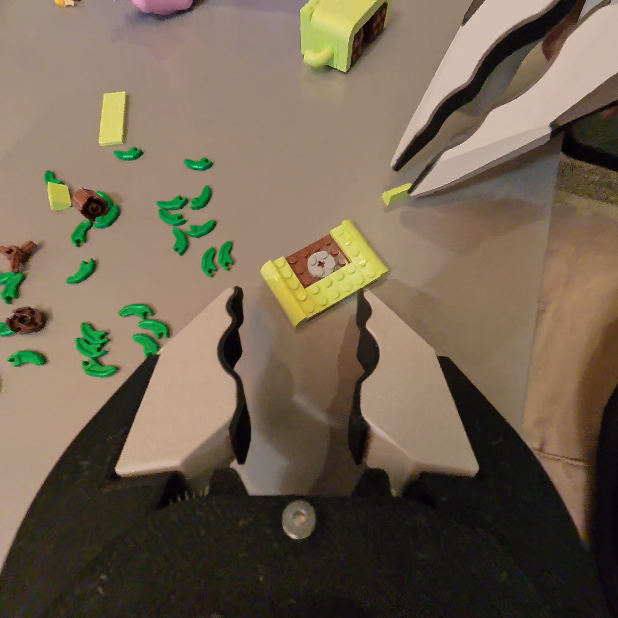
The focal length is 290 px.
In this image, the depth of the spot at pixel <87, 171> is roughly 8 in.
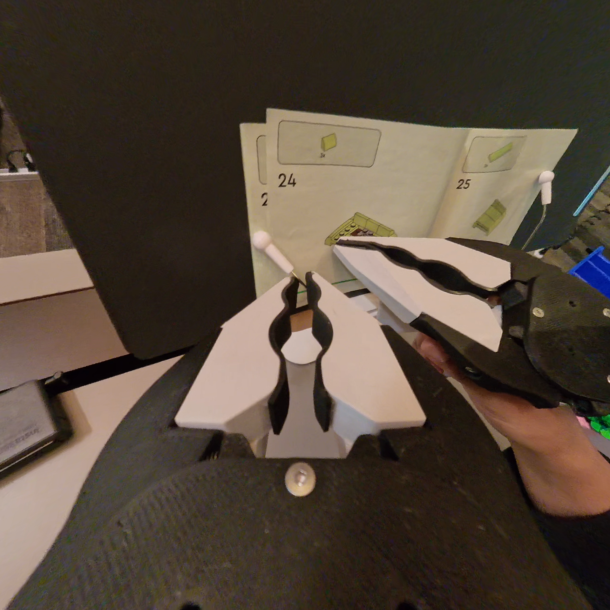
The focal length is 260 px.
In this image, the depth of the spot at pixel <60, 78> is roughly 3 in.
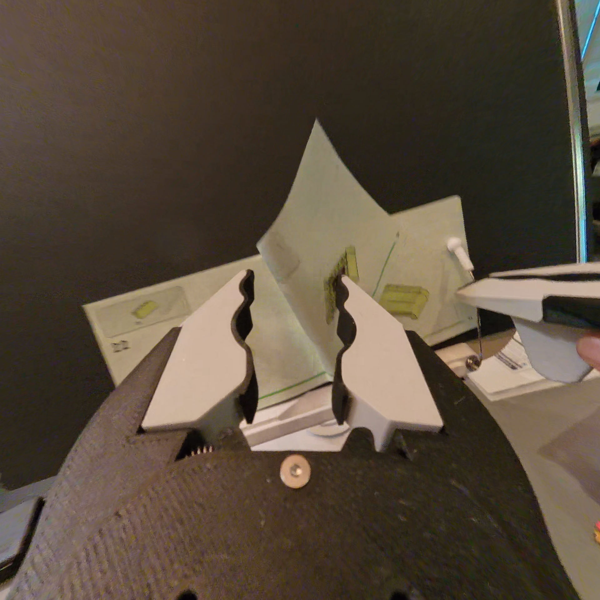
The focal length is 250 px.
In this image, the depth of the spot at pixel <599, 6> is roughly 160 in.
